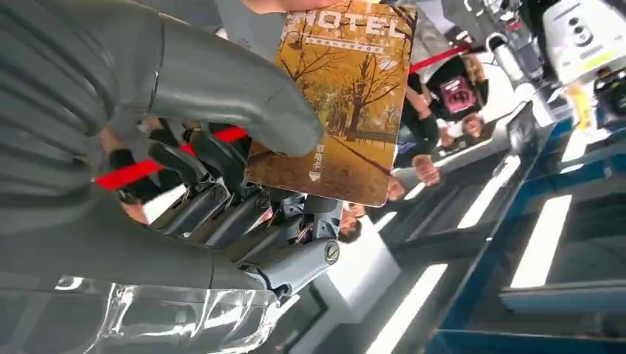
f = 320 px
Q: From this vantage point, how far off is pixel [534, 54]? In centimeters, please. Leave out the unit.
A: 168.5
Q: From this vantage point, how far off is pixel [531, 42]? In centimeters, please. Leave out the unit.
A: 167.6
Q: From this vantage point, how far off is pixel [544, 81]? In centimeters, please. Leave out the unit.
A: 169.1
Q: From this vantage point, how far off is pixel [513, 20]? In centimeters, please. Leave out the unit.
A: 169.3
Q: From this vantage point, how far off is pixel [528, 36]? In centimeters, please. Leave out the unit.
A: 167.7
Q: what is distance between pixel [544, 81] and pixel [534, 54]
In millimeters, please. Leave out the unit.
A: 154
